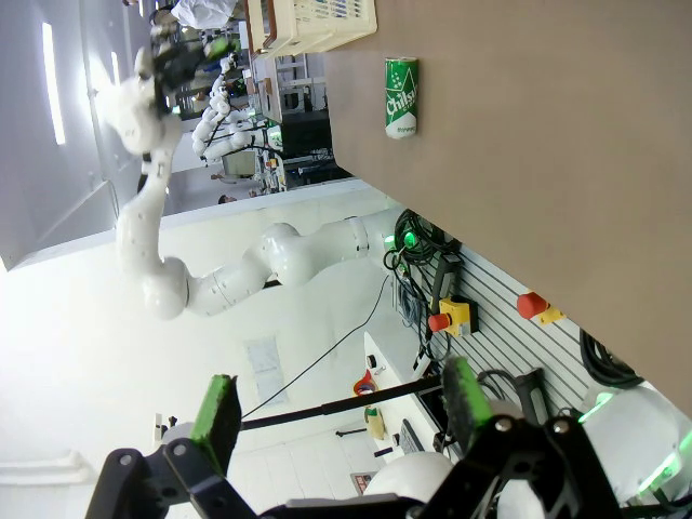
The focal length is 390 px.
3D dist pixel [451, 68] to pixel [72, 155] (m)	3.4
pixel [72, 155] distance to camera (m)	2.7
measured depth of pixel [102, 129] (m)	3.4
